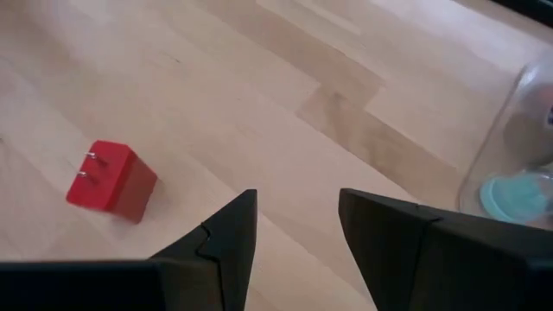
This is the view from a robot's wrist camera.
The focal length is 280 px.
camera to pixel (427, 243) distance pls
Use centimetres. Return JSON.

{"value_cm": 5.9}

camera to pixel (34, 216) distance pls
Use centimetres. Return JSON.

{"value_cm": 22.6}

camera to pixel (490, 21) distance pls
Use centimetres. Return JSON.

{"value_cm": 33.1}

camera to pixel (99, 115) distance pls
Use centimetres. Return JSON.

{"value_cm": 26.7}

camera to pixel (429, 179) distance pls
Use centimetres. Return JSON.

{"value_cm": 24.8}

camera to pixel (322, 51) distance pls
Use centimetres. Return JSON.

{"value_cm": 30.6}

